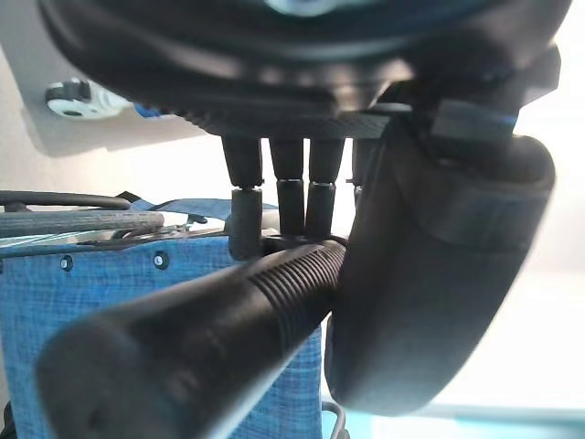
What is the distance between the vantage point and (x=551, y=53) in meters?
0.053

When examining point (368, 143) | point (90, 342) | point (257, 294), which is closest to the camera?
point (90, 342)

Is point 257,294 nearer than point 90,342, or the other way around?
point 90,342

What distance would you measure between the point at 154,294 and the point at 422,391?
0.073m

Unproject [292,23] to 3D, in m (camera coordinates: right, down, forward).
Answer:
(-0.002, -0.036, 0.049)

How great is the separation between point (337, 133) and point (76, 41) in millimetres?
75

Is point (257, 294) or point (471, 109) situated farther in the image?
point (257, 294)

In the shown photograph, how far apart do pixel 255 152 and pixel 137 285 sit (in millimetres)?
130

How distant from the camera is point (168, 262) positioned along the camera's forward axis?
0.587 feet

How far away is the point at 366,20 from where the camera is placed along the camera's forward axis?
0.049m

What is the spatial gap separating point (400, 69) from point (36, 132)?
871mm

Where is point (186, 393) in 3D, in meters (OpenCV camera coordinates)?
(-0.022, 0.030, 0.051)

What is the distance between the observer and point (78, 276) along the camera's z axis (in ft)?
0.649

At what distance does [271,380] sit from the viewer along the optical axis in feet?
0.229

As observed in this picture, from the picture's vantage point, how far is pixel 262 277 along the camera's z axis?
0.084 meters

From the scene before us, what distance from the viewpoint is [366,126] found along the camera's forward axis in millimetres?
90

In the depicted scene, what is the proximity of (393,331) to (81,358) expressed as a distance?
0.065m

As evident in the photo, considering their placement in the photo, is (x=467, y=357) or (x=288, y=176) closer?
(x=467, y=357)

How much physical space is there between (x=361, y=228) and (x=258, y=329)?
36mm

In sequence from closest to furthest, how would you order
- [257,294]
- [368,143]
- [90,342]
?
[90,342] → [257,294] → [368,143]

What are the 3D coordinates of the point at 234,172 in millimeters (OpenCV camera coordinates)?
(-35, -28, 137)

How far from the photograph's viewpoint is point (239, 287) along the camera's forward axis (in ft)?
0.248

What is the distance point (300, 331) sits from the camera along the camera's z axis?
0.267 feet
